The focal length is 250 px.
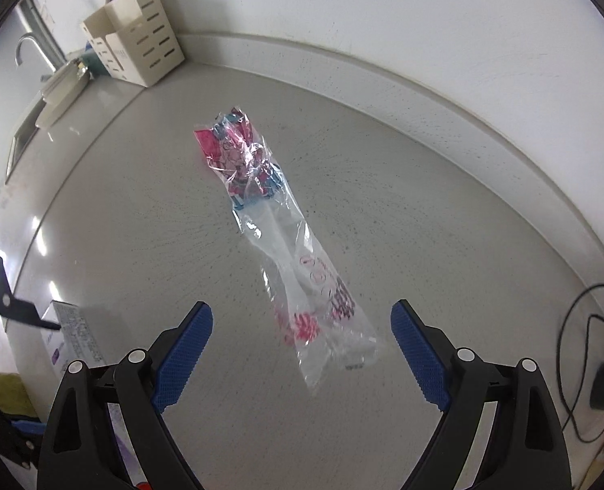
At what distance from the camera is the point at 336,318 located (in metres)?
0.153

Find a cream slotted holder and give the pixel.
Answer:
(136,45)

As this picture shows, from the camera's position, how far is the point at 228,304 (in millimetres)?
160

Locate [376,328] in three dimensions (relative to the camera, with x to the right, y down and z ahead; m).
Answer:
(0.048, 0.054, 0.149)

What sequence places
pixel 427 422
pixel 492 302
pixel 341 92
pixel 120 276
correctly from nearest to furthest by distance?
pixel 427 422 → pixel 492 302 → pixel 120 276 → pixel 341 92

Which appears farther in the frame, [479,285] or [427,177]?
[427,177]

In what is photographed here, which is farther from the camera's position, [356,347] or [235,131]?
[235,131]

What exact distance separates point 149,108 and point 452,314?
1.261 ft

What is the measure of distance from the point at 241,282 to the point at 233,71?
256 millimetres

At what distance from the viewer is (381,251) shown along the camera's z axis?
0.165 meters

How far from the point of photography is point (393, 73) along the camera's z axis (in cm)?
15.7

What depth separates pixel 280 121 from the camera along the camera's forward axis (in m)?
0.207

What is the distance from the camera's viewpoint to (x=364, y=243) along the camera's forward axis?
0.168m

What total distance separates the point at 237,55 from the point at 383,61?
0.565 ft

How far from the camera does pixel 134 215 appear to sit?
0.187 meters

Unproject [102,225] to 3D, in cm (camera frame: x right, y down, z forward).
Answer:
(-19.8, -1.8, 18.8)

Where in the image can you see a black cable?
(585, 340)

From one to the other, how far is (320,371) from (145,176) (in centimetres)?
22.7

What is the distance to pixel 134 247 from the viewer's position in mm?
178
